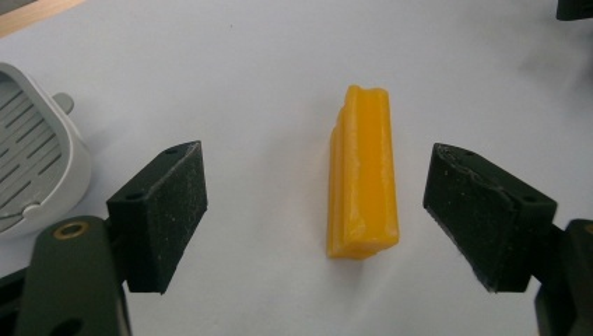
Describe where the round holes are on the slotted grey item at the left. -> The openings in the grey item are long narrow slots, not round holes.
In this image, which is closer: the surface at column 392, row 193 or the surface at column 244, row 219? -> The surface at column 392, row 193
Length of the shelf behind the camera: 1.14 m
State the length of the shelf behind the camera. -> The shelf behind the camera is 1.14 m long.
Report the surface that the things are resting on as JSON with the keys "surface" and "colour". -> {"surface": "tabletop", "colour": "pale grey"}
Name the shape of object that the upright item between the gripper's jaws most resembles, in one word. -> Block
is the surface at column 442, row 151 closer than 5 cm to the camera
Write 1 for yes and 0 for no. -> 0
